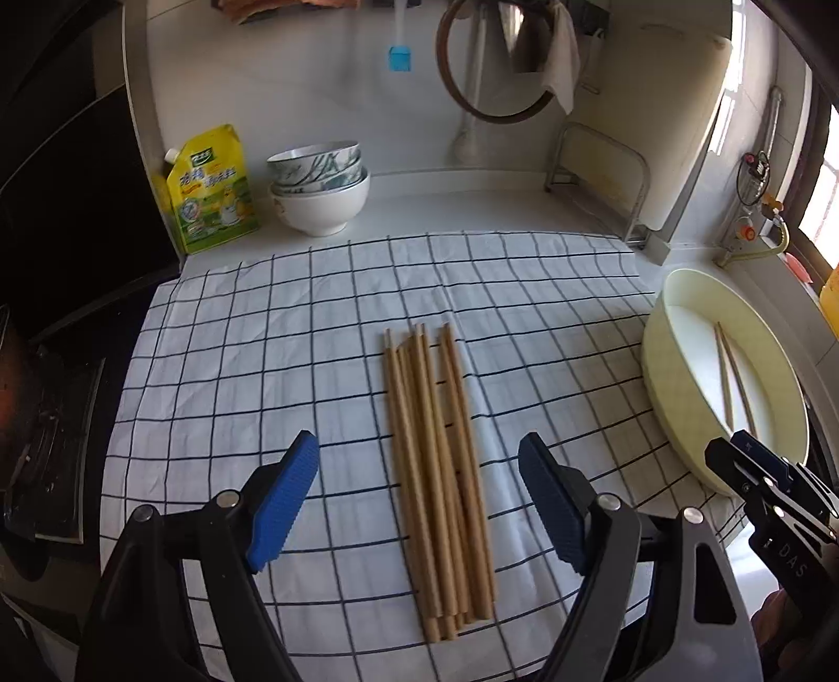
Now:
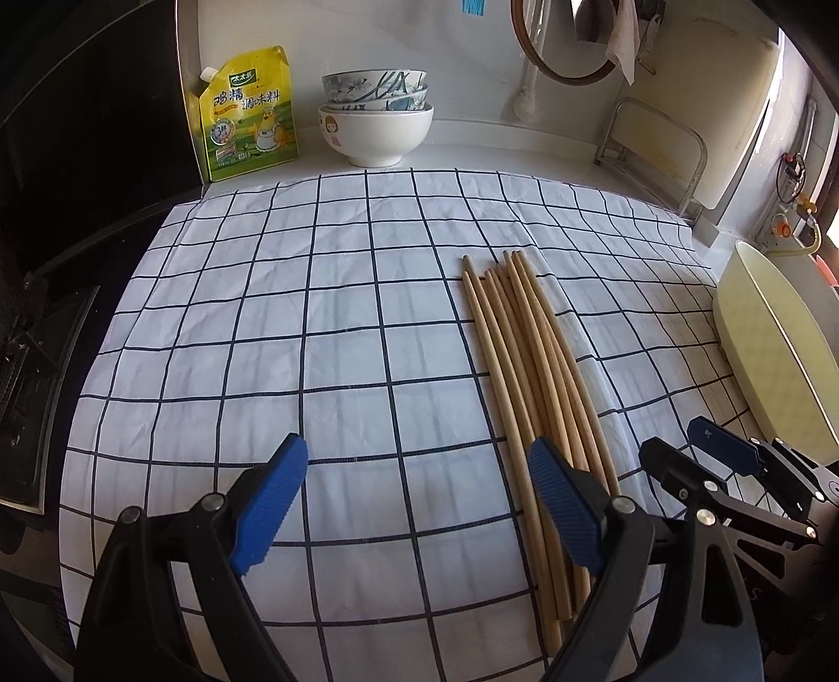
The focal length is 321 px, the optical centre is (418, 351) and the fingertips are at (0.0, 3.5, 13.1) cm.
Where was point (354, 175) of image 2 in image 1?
[301, 254]
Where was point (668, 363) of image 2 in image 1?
[567, 412]
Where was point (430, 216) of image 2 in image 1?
[361, 292]
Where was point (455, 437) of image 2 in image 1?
[361, 484]
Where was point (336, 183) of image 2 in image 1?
[286, 263]
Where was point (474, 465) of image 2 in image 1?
[374, 503]
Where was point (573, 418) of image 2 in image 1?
[453, 470]
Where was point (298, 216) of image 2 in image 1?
[256, 300]
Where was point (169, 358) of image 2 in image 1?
[170, 427]
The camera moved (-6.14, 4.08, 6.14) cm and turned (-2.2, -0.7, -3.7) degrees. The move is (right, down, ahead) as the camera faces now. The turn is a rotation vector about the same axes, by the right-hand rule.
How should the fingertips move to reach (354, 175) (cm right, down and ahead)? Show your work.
In image 1: (301, 254)
Lens distortion: too large to triangulate
Depth ≈ 28.3 cm
Right of the camera ≈ -6.4 cm
Down from the camera ≈ -17.7 cm
Offset = (right, down, depth) - fingertips = (-6.4, -17.7, 28.3) - (0.0, 3.5, 13.1) = (-6.4, -21.2, 15.2) cm
Would closing now pinch that exact spot? no
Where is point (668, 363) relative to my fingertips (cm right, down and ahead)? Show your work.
In image 1: (567, 412)
Lens distortion: too large to triangulate
Depth ≈ 19.0 cm
Right of the camera ≈ 19.0 cm
Down from the camera ≈ 0.9 cm
Offset = (right, down, depth) - fingertips = (19.0, 0.9, 19.0) - (0.0, 3.5, 13.1) = (19.0, -2.6, 5.9) cm
Would closing now pinch that exact spot? no
